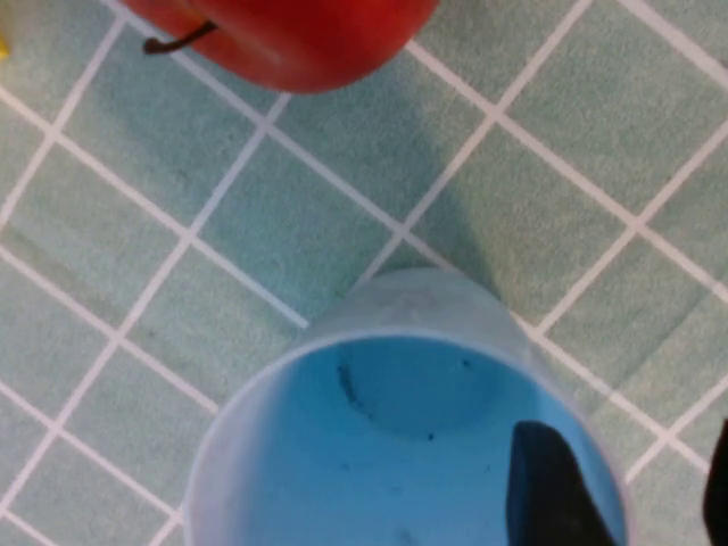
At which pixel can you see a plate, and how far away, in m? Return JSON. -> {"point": null, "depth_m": null}
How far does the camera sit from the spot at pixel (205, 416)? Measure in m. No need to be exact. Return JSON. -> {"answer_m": 0.24}
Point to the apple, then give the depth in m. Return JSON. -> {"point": [297, 39], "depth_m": 0.14}
